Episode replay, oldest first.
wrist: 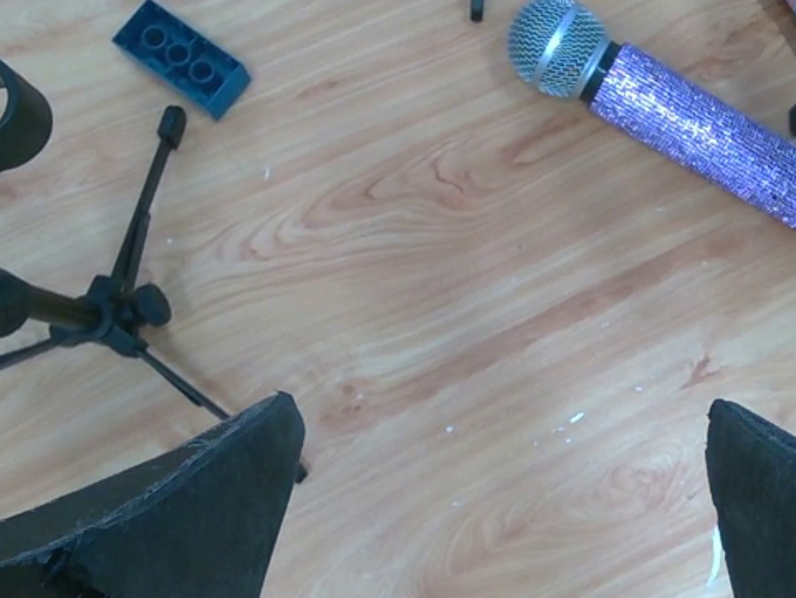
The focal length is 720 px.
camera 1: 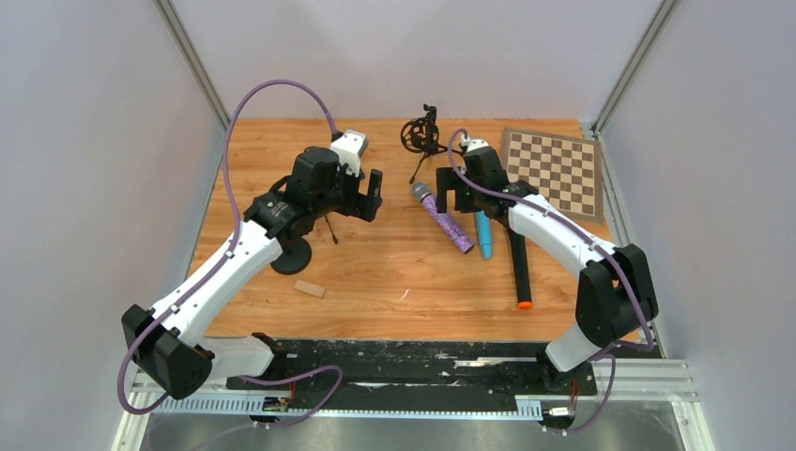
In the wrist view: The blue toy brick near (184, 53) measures 32 millimeters across.
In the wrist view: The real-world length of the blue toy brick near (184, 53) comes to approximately 72 millimeters.
